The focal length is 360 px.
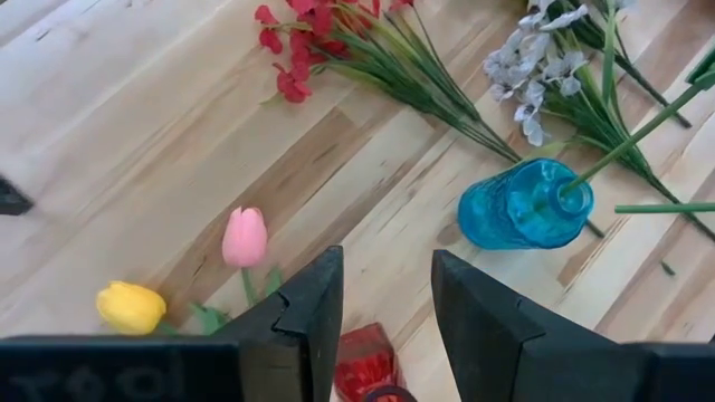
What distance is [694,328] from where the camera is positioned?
0.340 metres

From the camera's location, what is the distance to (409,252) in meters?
0.316

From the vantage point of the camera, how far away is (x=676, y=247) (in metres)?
0.350

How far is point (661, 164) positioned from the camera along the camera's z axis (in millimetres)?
361

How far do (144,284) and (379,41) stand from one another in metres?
0.288

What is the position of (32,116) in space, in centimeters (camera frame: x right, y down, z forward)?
(-26.6, -7.1, 29.1)

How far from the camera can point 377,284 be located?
309mm

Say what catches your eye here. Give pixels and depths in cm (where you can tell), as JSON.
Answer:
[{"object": "green flower stem", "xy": [626, 140]}, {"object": "red vase", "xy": [363, 363], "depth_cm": 22.7}]

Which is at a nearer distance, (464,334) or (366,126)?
(464,334)

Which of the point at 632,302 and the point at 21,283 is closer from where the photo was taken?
the point at 21,283

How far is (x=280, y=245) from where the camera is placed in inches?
11.94

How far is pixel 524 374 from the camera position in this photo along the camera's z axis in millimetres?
61

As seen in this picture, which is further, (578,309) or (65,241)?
(578,309)

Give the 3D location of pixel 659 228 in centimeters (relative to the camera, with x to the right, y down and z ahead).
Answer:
(29.3, 2.4, 35.0)

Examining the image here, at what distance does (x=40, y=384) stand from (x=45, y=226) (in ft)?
1.079

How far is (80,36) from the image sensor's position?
0.304 meters

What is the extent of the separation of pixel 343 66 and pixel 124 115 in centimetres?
19.0

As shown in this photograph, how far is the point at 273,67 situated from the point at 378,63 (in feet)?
0.308
